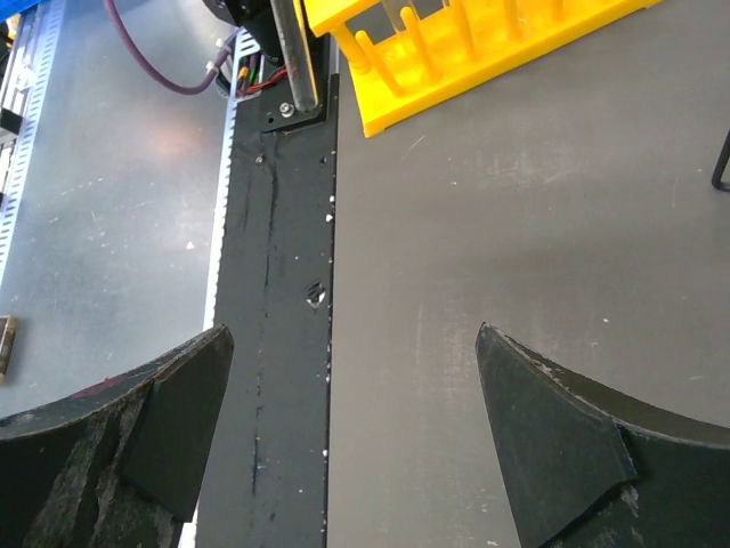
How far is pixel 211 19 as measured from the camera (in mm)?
514

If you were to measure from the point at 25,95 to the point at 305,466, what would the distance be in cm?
69.1

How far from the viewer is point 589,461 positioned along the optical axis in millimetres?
77

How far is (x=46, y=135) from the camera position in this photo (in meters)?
0.600

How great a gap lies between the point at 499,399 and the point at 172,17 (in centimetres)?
61.8

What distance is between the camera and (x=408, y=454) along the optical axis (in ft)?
0.994

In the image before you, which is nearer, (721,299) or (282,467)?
(721,299)

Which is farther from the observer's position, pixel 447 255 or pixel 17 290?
pixel 17 290

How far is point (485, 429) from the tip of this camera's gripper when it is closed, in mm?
178

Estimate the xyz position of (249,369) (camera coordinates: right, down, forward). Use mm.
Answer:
(-96, 76, 369)

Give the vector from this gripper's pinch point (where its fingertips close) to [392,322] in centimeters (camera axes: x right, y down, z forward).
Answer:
(2.4, 1.3, 18.2)

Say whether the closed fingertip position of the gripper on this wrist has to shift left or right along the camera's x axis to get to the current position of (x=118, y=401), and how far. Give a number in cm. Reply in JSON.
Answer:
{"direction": "left", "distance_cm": 4.3}

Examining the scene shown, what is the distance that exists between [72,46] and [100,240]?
0.345 meters

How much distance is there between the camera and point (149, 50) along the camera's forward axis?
0.550 m

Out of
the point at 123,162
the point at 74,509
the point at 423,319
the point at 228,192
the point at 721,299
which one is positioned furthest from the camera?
the point at 123,162

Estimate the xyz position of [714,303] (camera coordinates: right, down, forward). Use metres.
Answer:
(0.200, 0.014, 0.253)

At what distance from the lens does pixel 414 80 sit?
0.359 m

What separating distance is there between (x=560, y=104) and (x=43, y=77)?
70.9 cm

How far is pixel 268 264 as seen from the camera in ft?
1.275

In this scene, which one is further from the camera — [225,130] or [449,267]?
[225,130]

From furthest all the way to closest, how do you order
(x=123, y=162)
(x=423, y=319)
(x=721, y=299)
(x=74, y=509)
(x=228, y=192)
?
(x=123, y=162) > (x=228, y=192) > (x=423, y=319) > (x=721, y=299) > (x=74, y=509)

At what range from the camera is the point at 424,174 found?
0.351m

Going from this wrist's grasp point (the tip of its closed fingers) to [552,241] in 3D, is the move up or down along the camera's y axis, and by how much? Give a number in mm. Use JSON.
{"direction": "up", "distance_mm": 45}

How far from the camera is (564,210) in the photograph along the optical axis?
301 mm

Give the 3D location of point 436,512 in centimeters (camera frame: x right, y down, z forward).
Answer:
(4.6, 15.1, 28.7)

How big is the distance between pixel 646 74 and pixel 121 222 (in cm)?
49.9

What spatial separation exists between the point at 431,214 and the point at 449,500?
19.9 cm
